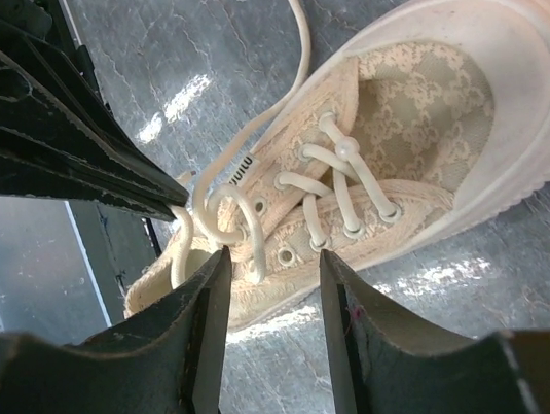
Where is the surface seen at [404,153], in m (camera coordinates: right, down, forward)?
(0.055, -0.022, 0.169)

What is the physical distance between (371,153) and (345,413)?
0.110 meters

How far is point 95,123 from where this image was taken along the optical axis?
157mm

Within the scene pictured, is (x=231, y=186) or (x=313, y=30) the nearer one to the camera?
(x=231, y=186)

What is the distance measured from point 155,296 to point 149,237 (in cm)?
13.0

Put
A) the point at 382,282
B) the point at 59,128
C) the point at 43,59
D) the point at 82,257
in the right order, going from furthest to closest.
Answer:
1. the point at 82,257
2. the point at 382,282
3. the point at 43,59
4. the point at 59,128

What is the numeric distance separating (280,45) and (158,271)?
0.485ft

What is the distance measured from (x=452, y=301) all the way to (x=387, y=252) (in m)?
0.059

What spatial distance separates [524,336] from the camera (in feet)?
0.114

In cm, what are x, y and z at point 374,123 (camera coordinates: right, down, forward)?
(4.4, -3.7, 17.5)

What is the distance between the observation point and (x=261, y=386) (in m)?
0.298

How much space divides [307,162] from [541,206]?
4.02 inches

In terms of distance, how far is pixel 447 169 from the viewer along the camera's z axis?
0.480 ft

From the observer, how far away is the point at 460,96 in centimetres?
14.0

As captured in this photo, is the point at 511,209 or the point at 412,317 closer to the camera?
the point at 412,317

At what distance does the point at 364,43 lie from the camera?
0.158 m

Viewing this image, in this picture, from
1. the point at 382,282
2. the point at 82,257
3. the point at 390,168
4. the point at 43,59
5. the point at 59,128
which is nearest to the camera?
the point at 59,128

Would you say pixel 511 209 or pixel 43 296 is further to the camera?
pixel 43 296

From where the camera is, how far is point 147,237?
1.167 ft

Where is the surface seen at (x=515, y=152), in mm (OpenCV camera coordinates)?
(80, -18, 131)

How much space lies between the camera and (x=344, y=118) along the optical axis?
0.163 meters

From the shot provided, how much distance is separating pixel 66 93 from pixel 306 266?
0.374ft

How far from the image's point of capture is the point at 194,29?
28.1 cm
